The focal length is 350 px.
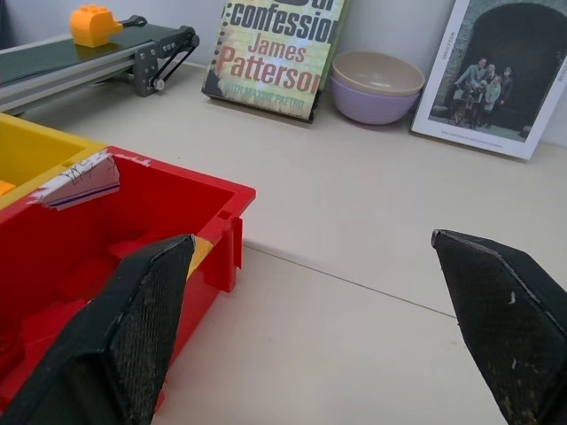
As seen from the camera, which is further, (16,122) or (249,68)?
(249,68)

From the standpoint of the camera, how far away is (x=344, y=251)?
12.34 inches

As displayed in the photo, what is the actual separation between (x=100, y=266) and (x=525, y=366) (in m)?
0.235

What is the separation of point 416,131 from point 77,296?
1.548ft

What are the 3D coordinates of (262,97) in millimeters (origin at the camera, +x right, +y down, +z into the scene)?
(-22, -163, 497)

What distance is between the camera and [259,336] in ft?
0.792

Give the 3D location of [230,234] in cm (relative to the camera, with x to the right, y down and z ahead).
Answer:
(-2.9, 1.3, 21.2)

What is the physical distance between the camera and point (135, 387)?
64 millimetres

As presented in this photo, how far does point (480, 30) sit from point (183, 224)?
465 millimetres

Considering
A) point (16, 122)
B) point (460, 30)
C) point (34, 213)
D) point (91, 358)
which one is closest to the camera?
point (91, 358)

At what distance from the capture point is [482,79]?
470mm

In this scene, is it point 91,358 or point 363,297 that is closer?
point 91,358

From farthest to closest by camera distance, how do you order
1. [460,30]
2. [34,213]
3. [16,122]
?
[460,30], [16,122], [34,213]

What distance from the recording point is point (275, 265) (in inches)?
11.52

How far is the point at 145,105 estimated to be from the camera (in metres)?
0.506

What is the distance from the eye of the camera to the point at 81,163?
0.222 meters

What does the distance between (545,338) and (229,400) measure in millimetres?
187

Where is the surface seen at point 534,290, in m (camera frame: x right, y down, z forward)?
(0.048, 0.015, 0.065)

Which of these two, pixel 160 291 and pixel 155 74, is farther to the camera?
pixel 155 74

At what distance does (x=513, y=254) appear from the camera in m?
0.075

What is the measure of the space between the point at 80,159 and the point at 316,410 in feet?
0.713

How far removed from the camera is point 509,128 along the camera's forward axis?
1.569 ft
